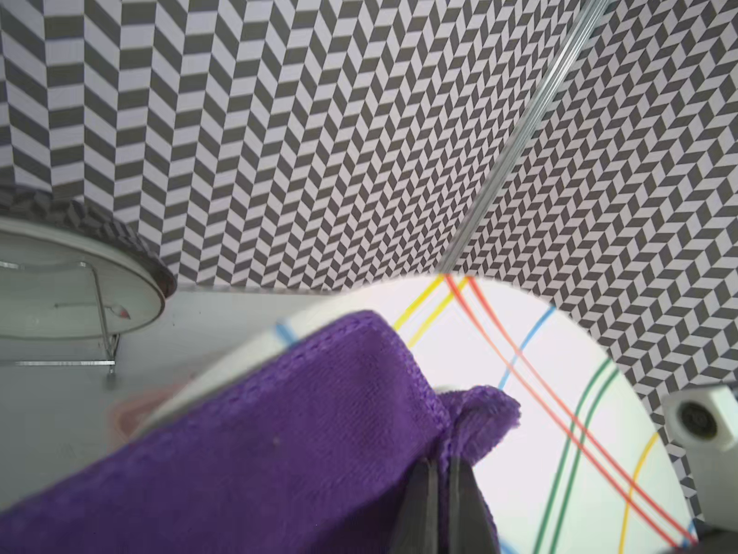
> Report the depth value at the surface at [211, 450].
approximately 72 millimeters
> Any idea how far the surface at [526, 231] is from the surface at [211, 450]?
approximately 755 millimeters
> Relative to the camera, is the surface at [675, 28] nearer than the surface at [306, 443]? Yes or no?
no
